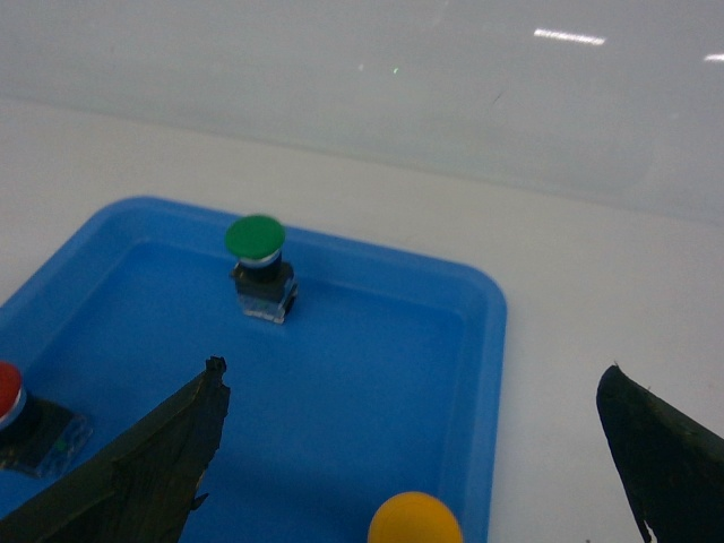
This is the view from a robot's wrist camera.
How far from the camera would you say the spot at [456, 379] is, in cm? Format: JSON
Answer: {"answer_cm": 30.3}
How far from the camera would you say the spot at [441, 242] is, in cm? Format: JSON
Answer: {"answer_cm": 39.6}
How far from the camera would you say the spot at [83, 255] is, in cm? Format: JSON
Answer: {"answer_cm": 33.4}
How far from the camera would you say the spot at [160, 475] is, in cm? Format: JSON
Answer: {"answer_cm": 7.4}
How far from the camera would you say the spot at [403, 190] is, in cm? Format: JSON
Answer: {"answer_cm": 44.7}
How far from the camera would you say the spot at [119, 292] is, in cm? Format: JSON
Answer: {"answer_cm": 34.2}
